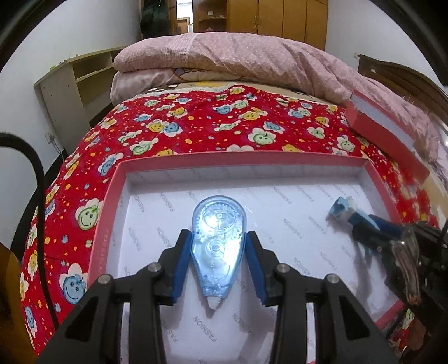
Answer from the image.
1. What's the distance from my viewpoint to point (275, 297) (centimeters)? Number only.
6.3
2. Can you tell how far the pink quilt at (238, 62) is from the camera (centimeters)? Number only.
45.2
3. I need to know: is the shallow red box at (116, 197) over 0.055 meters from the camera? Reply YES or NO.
YES
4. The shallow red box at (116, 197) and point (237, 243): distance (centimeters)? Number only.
10.4
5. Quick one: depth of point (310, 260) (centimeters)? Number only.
11.8
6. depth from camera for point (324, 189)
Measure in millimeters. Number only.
159
